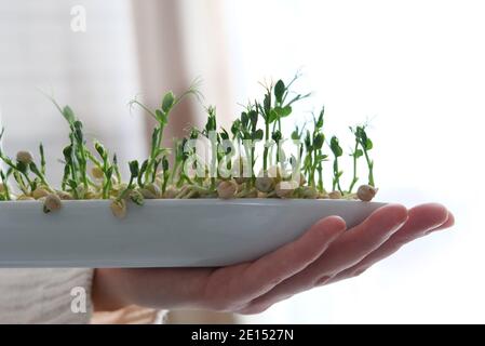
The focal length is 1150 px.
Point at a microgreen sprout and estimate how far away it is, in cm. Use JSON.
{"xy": [336, 169], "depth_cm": 54.1}
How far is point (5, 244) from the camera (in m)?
0.499
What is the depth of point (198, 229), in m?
0.496
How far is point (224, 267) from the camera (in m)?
0.532
